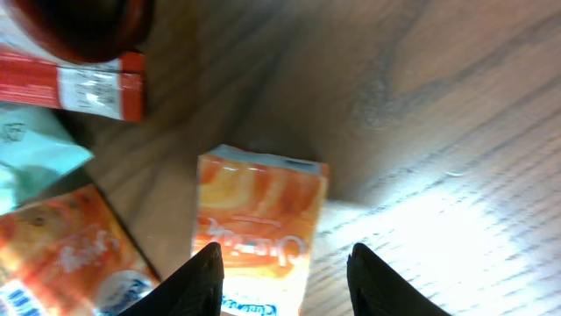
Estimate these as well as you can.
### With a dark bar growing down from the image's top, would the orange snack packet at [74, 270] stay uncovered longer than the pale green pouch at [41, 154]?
yes

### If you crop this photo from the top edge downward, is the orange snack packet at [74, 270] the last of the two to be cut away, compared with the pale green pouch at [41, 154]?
yes

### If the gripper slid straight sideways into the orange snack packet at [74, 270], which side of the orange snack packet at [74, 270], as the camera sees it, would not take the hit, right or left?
left

